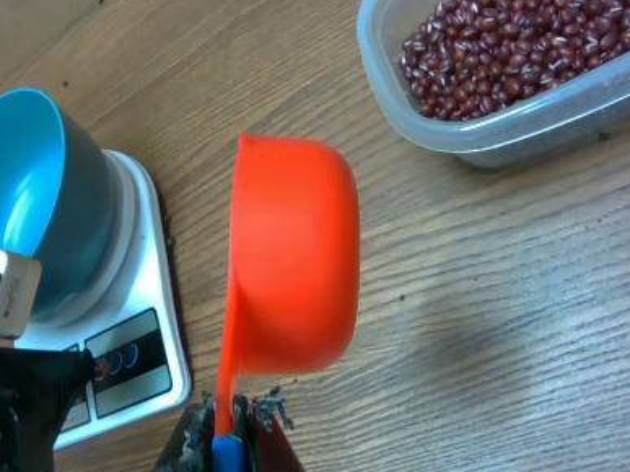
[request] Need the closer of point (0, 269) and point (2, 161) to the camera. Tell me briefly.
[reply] point (0, 269)
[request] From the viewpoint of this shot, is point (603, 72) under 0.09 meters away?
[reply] no
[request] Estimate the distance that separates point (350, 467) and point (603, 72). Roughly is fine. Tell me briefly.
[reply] ~0.21 meters
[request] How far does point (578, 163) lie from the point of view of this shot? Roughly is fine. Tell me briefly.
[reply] Somewhere near 0.27 meters.
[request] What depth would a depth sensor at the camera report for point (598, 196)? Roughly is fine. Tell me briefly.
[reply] Roughly 0.27 meters.
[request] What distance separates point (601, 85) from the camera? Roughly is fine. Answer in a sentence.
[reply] That's 0.21 meters.
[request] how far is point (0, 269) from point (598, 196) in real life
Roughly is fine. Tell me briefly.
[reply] Close to 0.28 meters.
